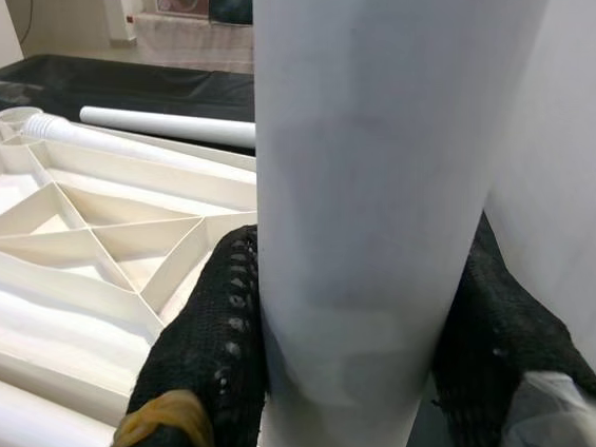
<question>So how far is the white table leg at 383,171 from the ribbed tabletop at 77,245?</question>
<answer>362 mm.</answer>
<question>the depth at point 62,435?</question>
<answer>227 mm.</answer>
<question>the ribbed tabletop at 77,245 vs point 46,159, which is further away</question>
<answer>Point 46,159.</answer>
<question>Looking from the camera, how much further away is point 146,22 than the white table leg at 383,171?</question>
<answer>1078 mm.</answer>
